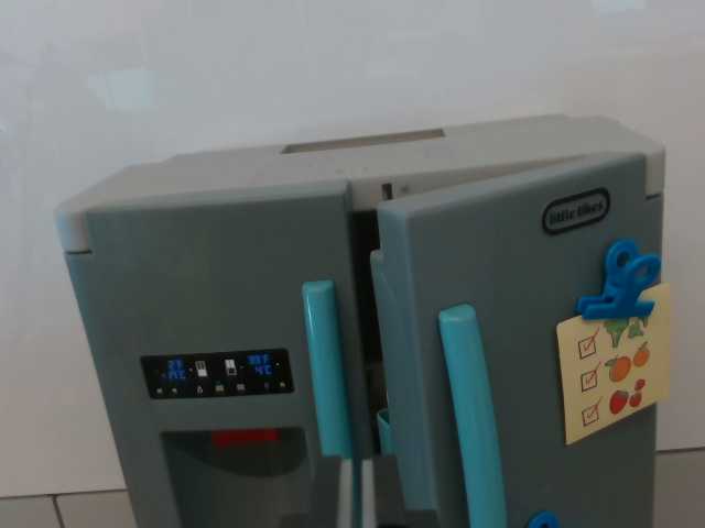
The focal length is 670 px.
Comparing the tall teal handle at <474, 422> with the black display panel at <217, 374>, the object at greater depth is the black display panel.
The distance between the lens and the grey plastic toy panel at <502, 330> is 355 millimetres.
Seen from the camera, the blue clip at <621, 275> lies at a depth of 381 millimetres.
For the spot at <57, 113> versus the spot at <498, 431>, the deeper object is the spot at <57, 113>.
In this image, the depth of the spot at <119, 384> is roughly 430 millimetres.
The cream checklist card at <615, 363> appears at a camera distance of 396 millimetres.
